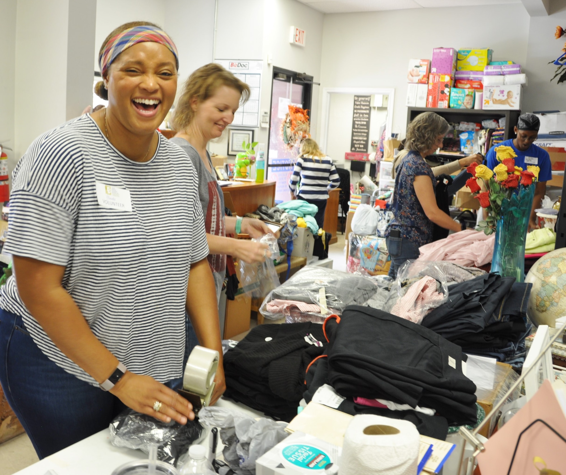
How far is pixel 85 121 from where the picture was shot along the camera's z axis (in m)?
1.13

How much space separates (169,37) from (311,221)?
3.82 meters

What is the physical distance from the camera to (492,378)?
1.47 m

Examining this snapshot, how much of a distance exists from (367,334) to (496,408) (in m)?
0.72

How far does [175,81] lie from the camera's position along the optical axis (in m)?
1.19

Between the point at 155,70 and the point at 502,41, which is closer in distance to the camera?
the point at 155,70

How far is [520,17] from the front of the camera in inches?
273

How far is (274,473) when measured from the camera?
2.68 feet

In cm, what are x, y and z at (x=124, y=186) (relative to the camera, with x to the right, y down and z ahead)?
(-35, -11, 113)

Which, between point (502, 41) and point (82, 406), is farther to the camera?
point (502, 41)

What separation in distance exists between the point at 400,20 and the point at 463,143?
88.3 inches

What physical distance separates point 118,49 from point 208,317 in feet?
2.23

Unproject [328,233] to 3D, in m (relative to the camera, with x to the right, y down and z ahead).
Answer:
(0.48, -0.04, 5.48)

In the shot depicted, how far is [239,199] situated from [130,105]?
325 centimetres

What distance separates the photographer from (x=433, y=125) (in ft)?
10.0

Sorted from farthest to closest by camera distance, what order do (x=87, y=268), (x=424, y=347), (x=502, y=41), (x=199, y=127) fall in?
1. (x=502, y=41)
2. (x=199, y=127)
3. (x=424, y=347)
4. (x=87, y=268)

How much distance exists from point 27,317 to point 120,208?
0.32 metres

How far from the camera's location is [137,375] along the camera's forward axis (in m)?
1.11

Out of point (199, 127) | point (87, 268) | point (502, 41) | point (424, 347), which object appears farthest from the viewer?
point (502, 41)

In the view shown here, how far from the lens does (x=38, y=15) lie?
304 centimetres

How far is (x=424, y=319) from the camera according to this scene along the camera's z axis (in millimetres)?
1745

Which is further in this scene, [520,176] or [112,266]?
[520,176]

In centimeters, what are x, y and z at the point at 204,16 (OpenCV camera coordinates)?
(-109, -307, 720)
